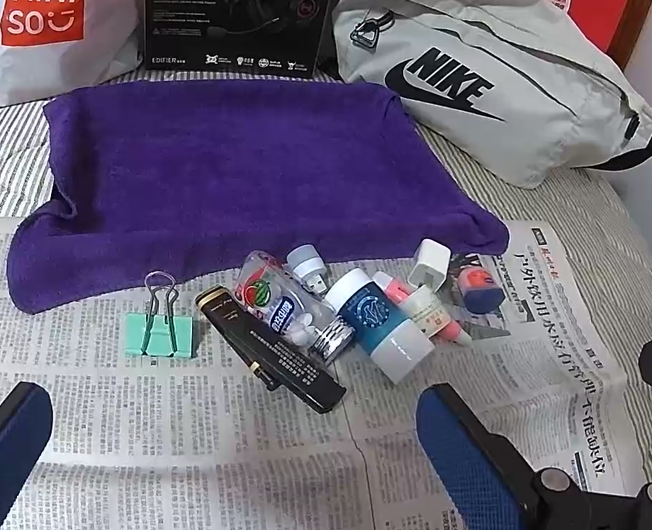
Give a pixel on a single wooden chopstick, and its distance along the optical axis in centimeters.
This image doesn't seem to have a single wooden chopstick in it.
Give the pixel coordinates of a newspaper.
(171, 479)
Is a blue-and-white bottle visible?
Yes
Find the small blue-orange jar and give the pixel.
(476, 291)
